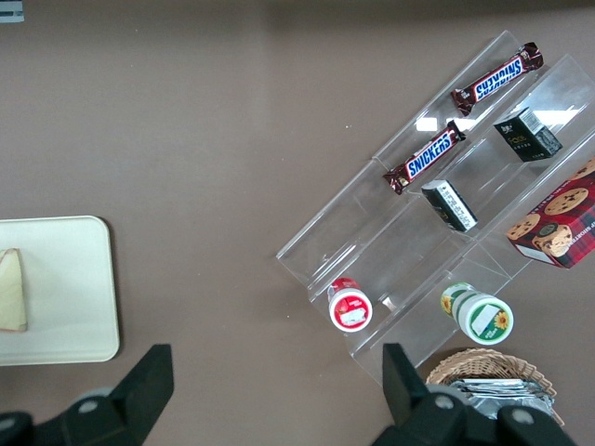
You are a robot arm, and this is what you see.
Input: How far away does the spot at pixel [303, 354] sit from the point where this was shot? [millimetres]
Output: Maybe 628 millimetres.
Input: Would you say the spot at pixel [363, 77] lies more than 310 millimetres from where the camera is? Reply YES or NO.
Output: YES.
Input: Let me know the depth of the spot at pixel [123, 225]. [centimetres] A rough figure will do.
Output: 61 centimetres, roughly.
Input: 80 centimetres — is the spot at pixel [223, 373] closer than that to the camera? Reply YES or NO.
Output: YES.
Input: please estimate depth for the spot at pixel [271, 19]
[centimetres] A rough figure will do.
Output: I'd estimate 58 centimetres.
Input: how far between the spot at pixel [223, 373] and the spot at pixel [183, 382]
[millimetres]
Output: Close to 75 millimetres.
